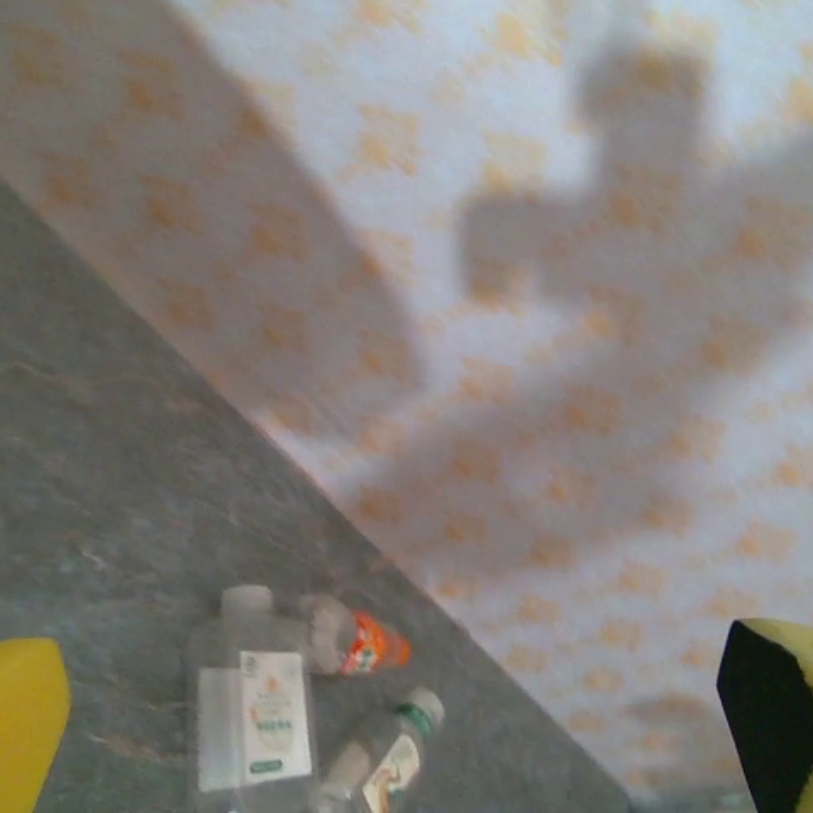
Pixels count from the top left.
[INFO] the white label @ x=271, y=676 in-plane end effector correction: left: 0.09 m and down: 0.33 m
